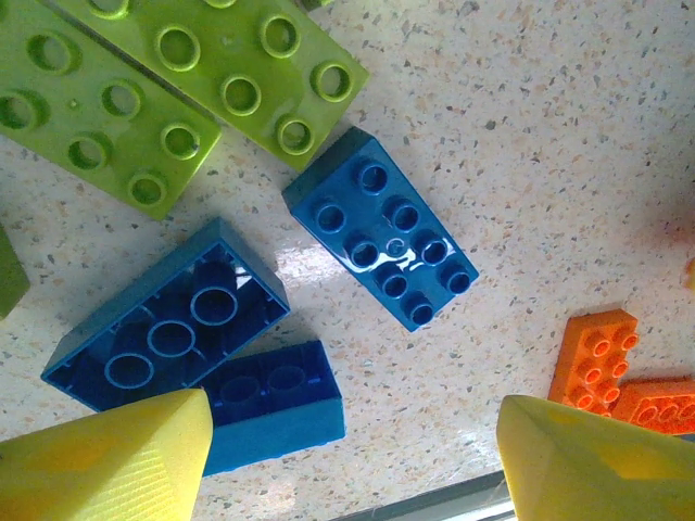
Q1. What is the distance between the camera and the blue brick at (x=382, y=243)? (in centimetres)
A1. roughly 12.9 cm

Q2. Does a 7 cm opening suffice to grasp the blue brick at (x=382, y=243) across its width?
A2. yep

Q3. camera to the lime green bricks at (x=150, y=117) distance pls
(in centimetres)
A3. roughly 10.5 cm

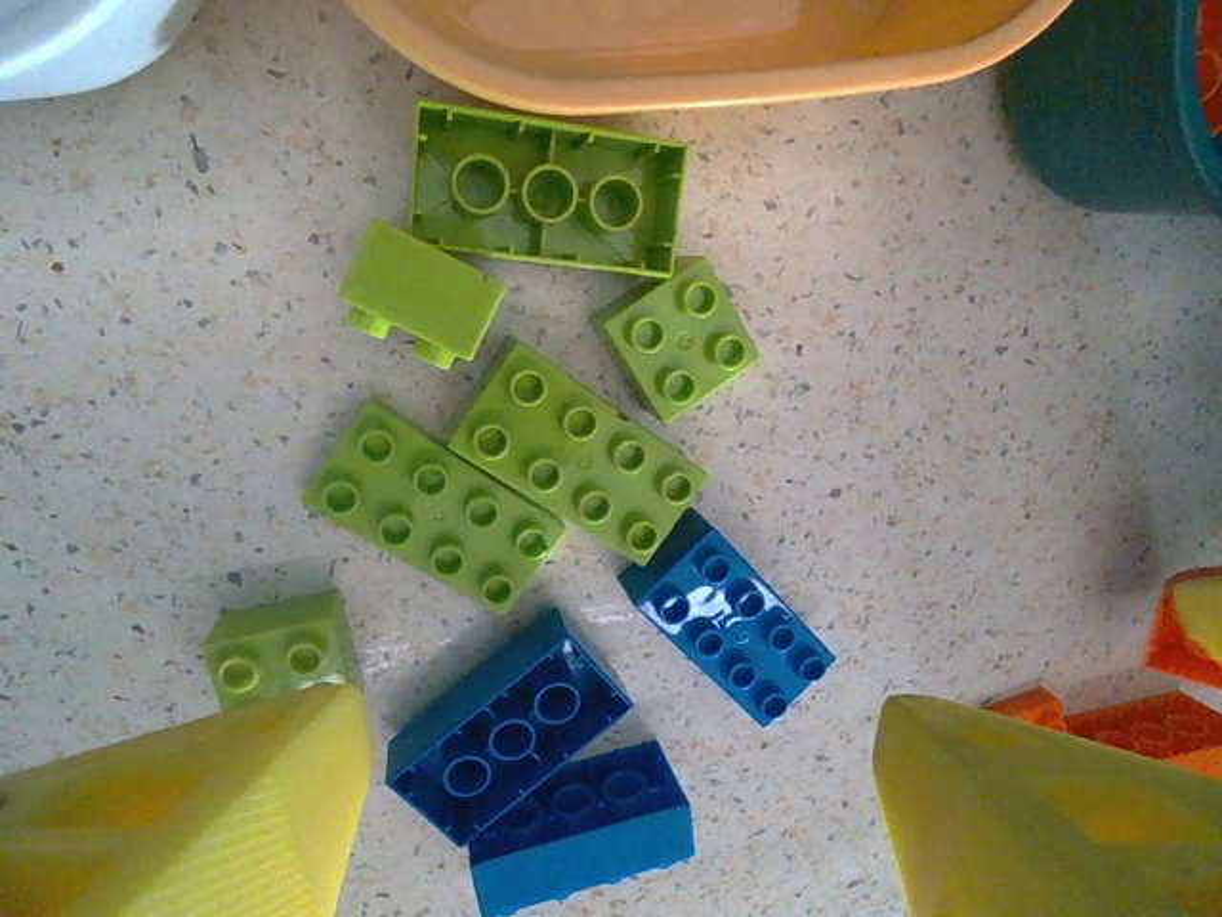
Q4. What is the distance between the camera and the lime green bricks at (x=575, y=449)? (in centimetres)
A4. roughly 19.1 cm

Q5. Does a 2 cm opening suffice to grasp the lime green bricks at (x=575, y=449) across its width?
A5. nope

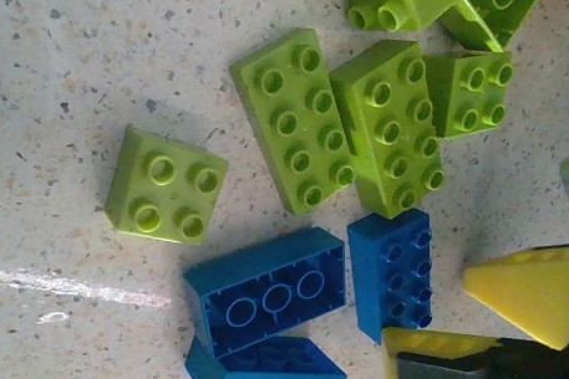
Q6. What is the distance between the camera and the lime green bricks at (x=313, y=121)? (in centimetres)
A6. roughly 18.0 cm

